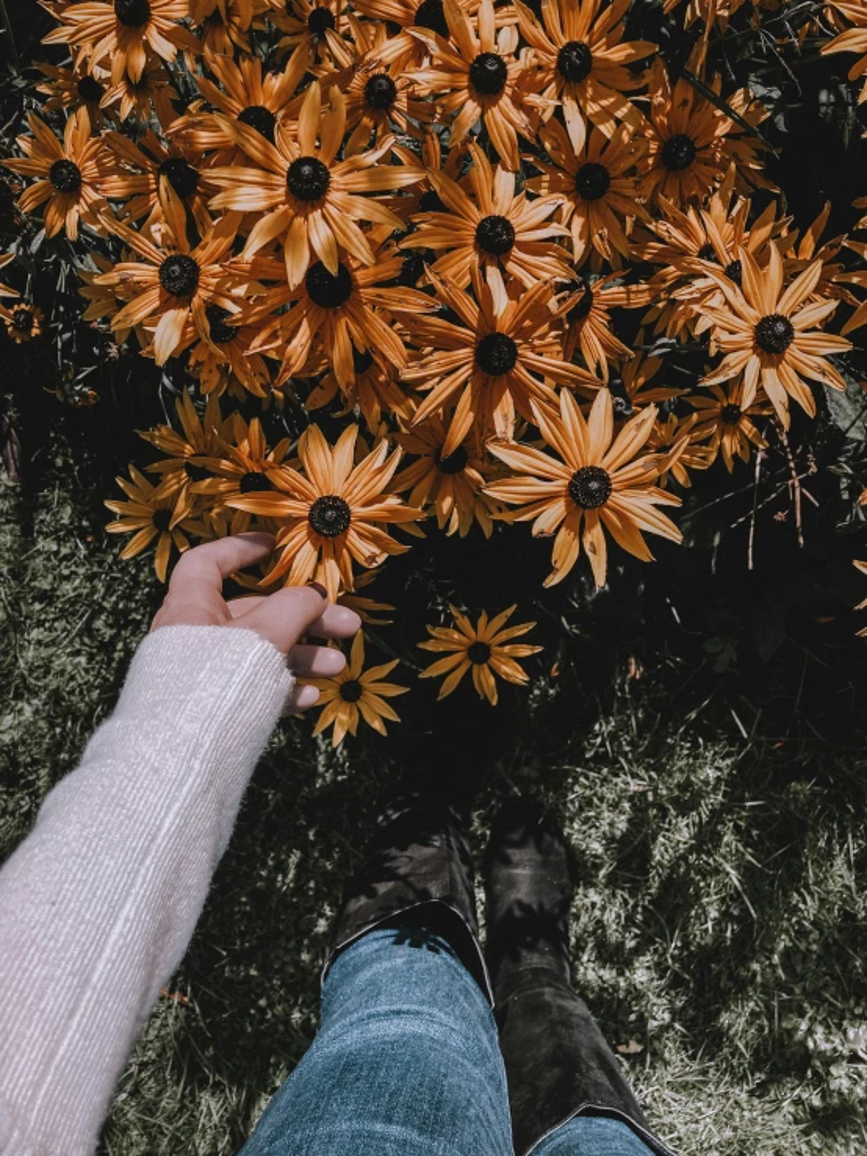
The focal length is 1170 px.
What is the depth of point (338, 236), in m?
0.541
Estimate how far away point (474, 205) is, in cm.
56.3
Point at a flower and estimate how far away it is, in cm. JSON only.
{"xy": [310, 188], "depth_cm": 53.9}
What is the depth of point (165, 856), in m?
0.535
